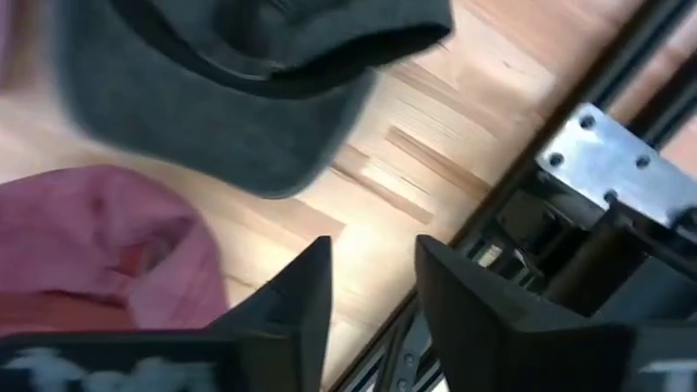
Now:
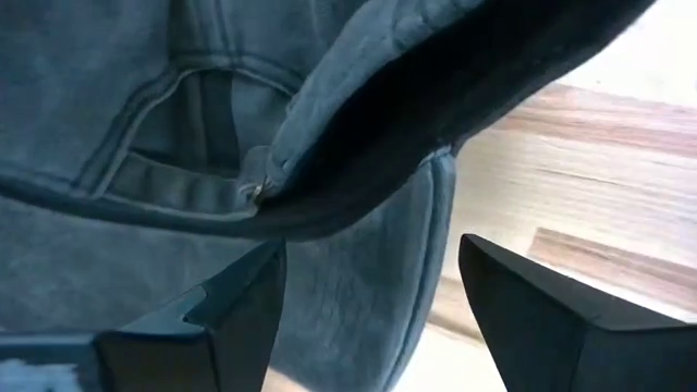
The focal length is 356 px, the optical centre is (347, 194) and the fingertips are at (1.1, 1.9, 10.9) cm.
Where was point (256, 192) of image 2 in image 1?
[273, 67]
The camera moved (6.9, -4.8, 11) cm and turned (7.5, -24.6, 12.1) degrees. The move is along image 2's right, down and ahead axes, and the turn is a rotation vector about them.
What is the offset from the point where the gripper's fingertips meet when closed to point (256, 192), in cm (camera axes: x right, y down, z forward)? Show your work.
Same point in image 1: (273, 67)
Lens distortion: small
With the camera's turn undone = (273, 67) rotated by (-7.5, 24.6, -12.1) degrees = (408, 120)
Shift in x = 408 - 256 = 152 px
Pixels from centre = 408 - 347 = 61 px
Depth = (focal length * move right - pixels from centre * move ahead) / shift = (356 * 6.9 - 61 * 11) / 152 = (2456.4 - 671) / 152 = 1785.4 / 152 = 11.7 cm
Right of the camera = (x - centre x) * depth / focal length = (256 - 347) * 11.7 / 356 = -3.0 cm
Down from the camera = (y - centre y) * depth / focal length = (192 - 194) * 11.7 / 356 = -0.1 cm
From the fingertips = (right, down, depth) - fingertips = (-3.0, -0.1, 11.7) - (1.1, 1.9, 10.9) = (-4.1, -2.0, 0.8) cm
Between the fingers? maybe
